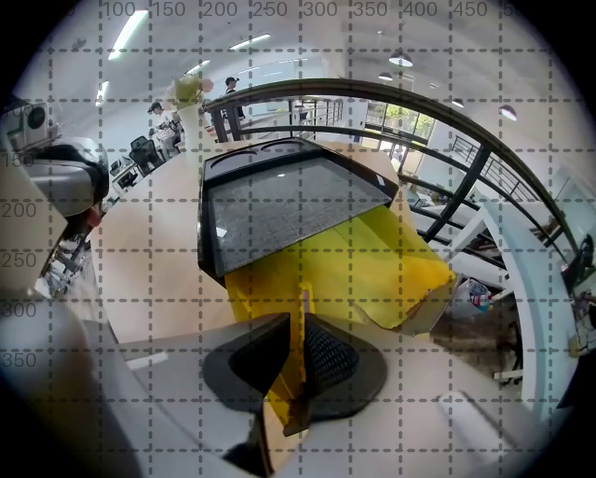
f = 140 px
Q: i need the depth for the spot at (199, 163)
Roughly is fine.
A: approx. 34 cm
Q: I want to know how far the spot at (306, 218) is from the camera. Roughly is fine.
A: approx. 13 cm
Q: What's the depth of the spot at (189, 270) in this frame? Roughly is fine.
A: approx. 18 cm
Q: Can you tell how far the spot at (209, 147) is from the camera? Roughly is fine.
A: approx. 34 cm
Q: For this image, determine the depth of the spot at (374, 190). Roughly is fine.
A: approx. 15 cm
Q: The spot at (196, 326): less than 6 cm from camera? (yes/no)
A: no
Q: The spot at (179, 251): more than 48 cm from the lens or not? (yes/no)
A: no
